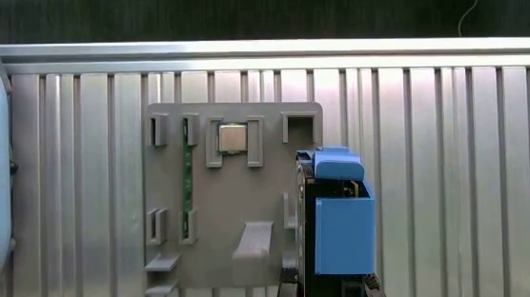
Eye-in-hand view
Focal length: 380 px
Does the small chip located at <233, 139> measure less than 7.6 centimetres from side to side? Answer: yes
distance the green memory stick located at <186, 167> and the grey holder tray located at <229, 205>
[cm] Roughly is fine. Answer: Around 7 centimetres.
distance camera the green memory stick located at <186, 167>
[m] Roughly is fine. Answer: Maybe 0.42 metres.
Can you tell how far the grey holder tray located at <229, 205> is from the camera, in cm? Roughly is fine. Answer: Depth: 44 centimetres.
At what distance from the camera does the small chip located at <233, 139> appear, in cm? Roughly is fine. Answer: 43 centimetres.
